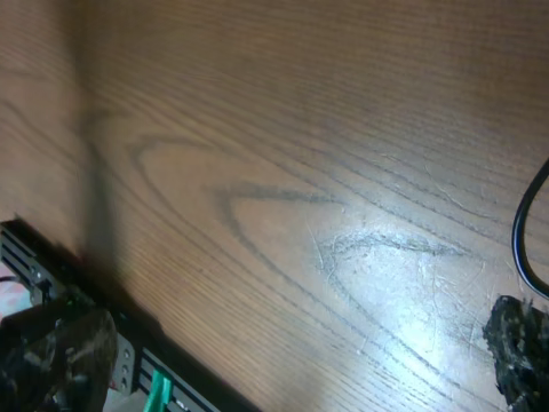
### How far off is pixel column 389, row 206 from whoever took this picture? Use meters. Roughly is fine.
about 0.22 m

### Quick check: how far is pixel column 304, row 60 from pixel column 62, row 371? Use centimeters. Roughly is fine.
about 21 cm

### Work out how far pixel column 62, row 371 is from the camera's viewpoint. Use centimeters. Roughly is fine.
about 8 cm

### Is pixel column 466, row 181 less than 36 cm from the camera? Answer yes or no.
yes

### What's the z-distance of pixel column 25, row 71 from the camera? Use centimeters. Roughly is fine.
about 44 cm

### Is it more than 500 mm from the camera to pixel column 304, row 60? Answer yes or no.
no

